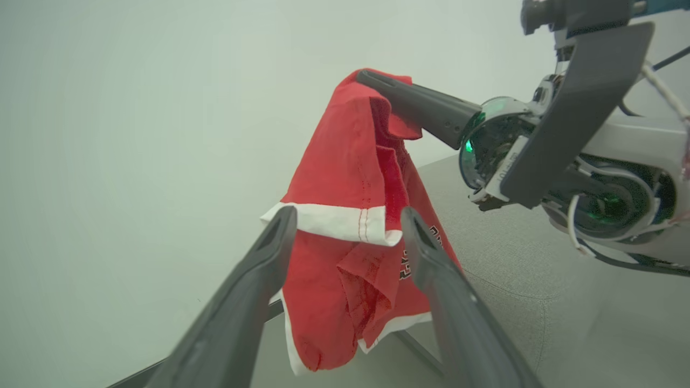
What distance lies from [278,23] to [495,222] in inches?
24.12

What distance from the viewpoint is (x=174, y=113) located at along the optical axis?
0.477m

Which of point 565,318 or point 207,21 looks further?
point 207,21

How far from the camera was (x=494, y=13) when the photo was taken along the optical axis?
0.920 m

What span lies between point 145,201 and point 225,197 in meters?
0.151

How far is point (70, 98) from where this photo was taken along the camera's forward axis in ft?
1.258

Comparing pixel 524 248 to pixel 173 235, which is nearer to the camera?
pixel 524 248

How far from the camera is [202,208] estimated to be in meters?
0.559

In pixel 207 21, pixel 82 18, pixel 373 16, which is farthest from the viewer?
pixel 373 16

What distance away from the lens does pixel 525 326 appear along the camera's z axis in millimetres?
381

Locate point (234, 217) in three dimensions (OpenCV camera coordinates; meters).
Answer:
(-0.266, 0.032, 0.610)

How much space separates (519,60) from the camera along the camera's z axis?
43.86 inches

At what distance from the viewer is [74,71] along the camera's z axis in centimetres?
37.7

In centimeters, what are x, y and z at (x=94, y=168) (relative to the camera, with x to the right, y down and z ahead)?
(-44.1, -6.2, 42.9)

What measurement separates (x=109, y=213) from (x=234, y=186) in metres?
0.233

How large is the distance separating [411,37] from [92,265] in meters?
0.942

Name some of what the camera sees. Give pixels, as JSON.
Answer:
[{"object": "clothing", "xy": [345, 172]}]

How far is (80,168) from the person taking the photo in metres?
0.416
